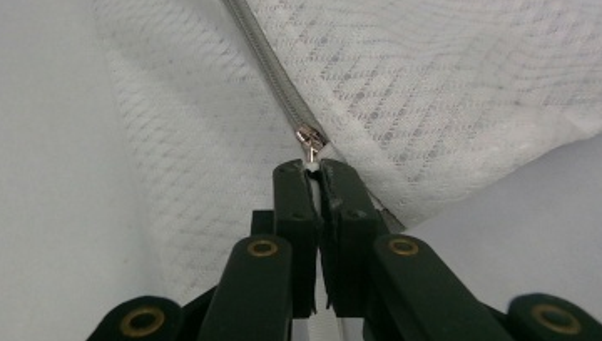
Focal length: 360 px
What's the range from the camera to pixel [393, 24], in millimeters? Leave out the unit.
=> 153
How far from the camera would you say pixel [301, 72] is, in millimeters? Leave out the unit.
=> 131
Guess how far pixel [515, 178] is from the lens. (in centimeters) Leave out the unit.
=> 13.0
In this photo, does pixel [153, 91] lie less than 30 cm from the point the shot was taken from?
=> Yep
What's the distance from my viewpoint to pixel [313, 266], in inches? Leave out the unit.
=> 3.0
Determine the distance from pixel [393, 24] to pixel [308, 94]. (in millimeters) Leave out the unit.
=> 56
